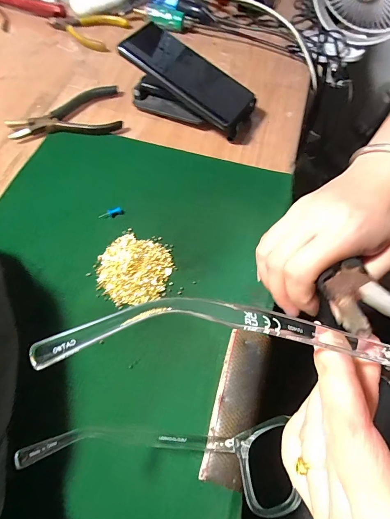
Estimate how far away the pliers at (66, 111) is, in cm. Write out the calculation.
Edge pixels: (8, 136), (122, 123)
Actual size parallel to the image plane ≈ 15.3 cm
Apparent size = √((122 − 8)² + (136 − 123)²) = 115 px
Focal length ≈ 310 px
Distance from the camera = focal length × actual size / apparent size = 310 × 15.3 / 115 = 41.2 cm
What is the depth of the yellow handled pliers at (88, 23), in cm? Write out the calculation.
Edge pixels: (50, 25), (131, 25)
Actual size parallel to the image plane ≈ 13.2 cm
Apparent size = 131 − 50 = 81 px
Distance from the camera = focal length × actual size / apparent size = 310 × 13.2 / 81 = 50.5 cm
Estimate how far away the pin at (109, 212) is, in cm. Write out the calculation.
Edge pixels: (98, 217), (123, 210)
Actual size parallel to the image plane ≈ 2.8 cm
Apparent size = √((123 − 98)² + (217 − 210)²) = 26 px
Distance from the camera = focal length × actual size / apparent size = 310 × 2.8 / 26 = 33.4 cm
